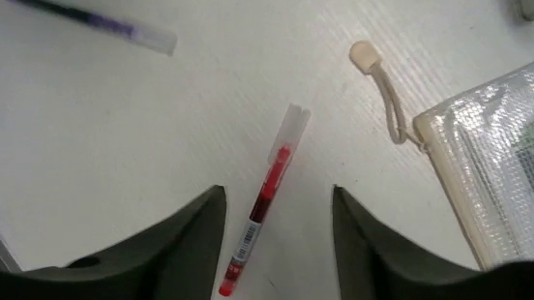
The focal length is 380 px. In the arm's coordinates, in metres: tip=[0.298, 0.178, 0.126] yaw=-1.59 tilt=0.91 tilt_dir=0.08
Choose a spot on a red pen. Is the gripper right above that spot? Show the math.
Red pen: at (262, 205)
Spot straight below the gripper: (306, 179)
Gap right in the image: about -0.029 m
Gap up in the image: about -0.018 m
Image right, in the arm's axes = (cos(yaw), sin(yaw)) = (cos(-1.59), sin(-1.59)) = (-0.019, -1.000)
Image up, in the arm's axes = (-sin(yaw), cos(yaw)) = (1.000, -0.019)
Move = gap right * image right + gap up * image up = -0.029 * (-0.019, -1.000) + (-0.018) * (1.000, -0.019) = (-0.017, 0.029) m
New position = tip + move = (0.298, 0.178) + (-0.017, 0.029) = (0.281, 0.207) m
Distance to move = sqrt((-0.017)^2 + 0.029^2) = 0.034 m
Lined up (within 0.02 m)? 0.034 >= 0.02, so no
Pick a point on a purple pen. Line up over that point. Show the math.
Purple pen: at (81, 15)
Spot straight below the gripper: (306, 179)
Gap right in the image: about -0.165 m
Gap up in the image: about 0.117 m
Image right, in the arm's axes = (cos(yaw), sin(yaw)) = (cos(-1.59), sin(-1.59)) = (-0.019, -1.000)
Image up, in the arm's axes = (-sin(yaw), cos(yaw)) = (1.000, -0.019)
Move = gap right * image right + gap up * image up = -0.165 * (-0.019, -1.000) + 0.117 * (1.000, -0.019) = (0.120, 0.163) m
New position = tip + move = (0.298, 0.178) + (0.120, 0.163) = (0.418, 0.341) m
Distance to move = sqrt(0.120^2 + 0.163^2) = 0.202 m
Already lined up (within 0.02 m)? 0.202 >= 0.02, so no
